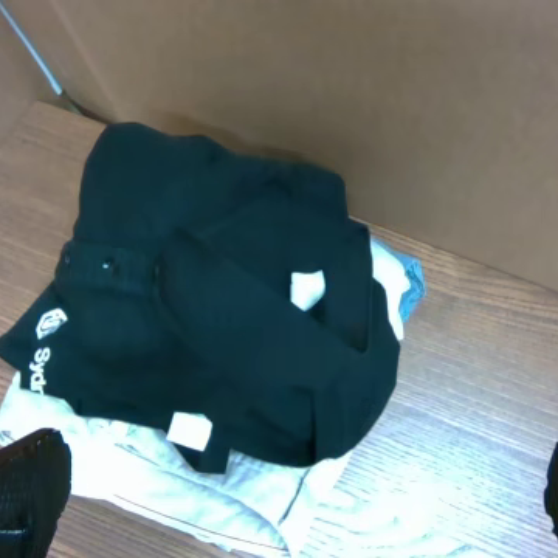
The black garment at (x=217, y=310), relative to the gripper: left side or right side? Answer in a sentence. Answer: With the gripper as reference, the black garment at (x=217, y=310) sits to the left.
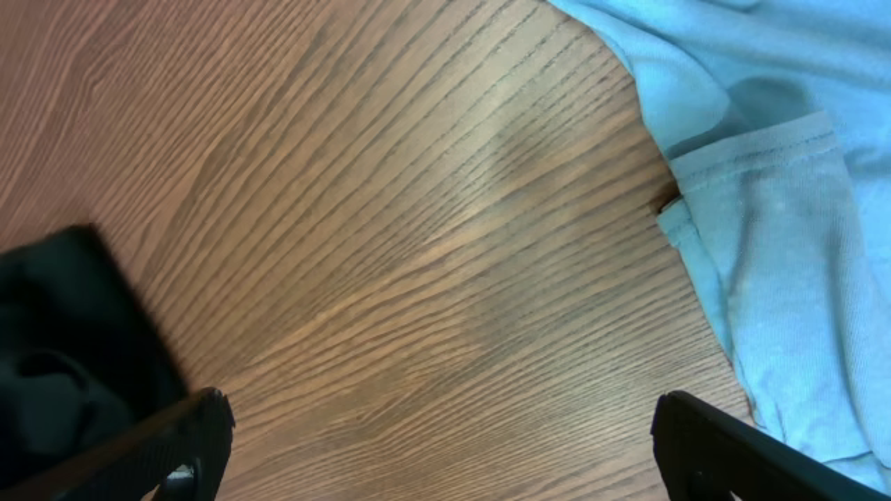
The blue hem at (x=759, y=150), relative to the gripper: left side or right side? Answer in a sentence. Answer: With the gripper as reference, the blue hem at (x=759, y=150) sits to the right.
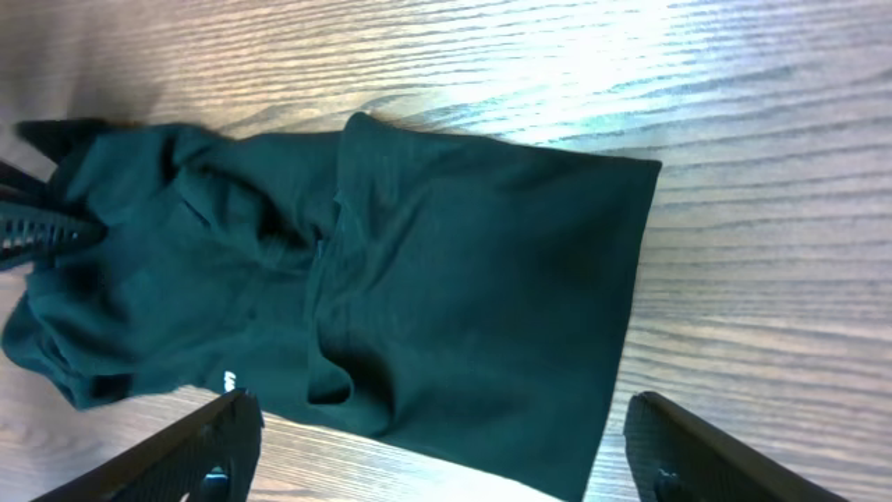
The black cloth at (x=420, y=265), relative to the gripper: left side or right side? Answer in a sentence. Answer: With the gripper as reference, the black cloth at (x=420, y=265) sits to the left.
